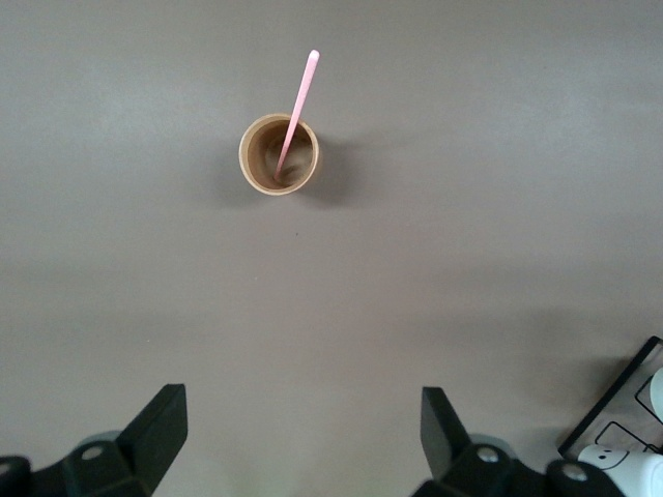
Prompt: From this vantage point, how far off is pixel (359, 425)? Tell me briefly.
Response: About 60.8 centimeters from the camera.

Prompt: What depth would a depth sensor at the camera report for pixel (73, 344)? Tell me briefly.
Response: Roughly 58.5 centimeters from the viewpoint.

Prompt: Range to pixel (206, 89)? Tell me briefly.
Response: 51.2 centimeters.

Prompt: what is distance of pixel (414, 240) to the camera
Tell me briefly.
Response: Close to 54.9 centimeters.

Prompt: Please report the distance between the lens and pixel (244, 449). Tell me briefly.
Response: I'd estimate 61.8 centimeters.

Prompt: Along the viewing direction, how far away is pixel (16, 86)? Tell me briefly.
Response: It's 51.3 centimeters away.

